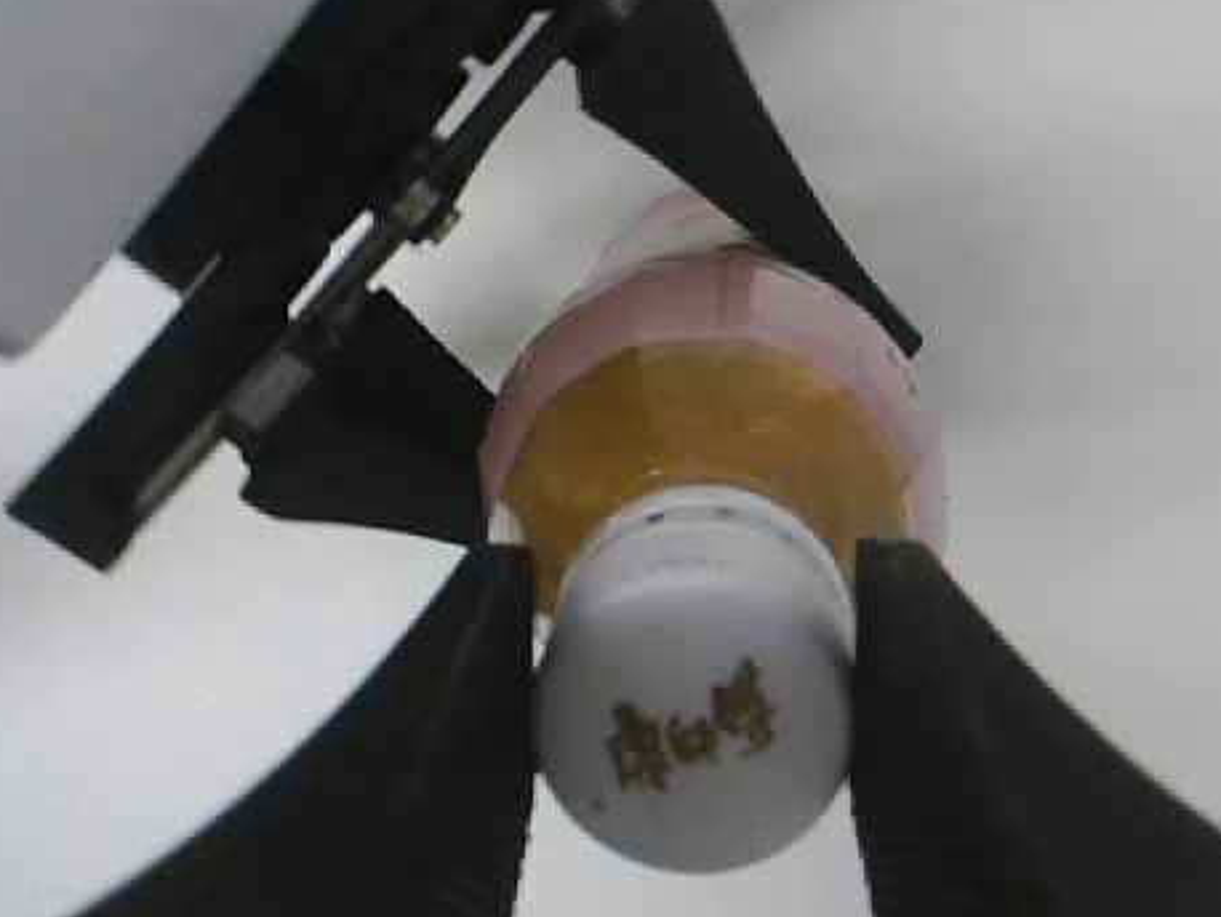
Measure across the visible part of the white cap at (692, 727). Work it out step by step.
Physical span ≈ 3.4 cm
Opposite edges: (689, 870), (698, 486)
Span in pixels = √((698 - 689)² + (870 - 486)²) = 384 px
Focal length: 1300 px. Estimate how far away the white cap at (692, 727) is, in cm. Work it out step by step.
Distance = focal length × physical span / span in pixels = 1300 × 3.4 / 384 = 11.5 cm
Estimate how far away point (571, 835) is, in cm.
33.1
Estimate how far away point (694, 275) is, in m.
0.164
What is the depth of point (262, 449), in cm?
19.8
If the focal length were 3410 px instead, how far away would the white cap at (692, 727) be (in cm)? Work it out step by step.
Distance = focal length × physical span / span in pixels = 3410 × 3.4 / 384 = 30.2 cm
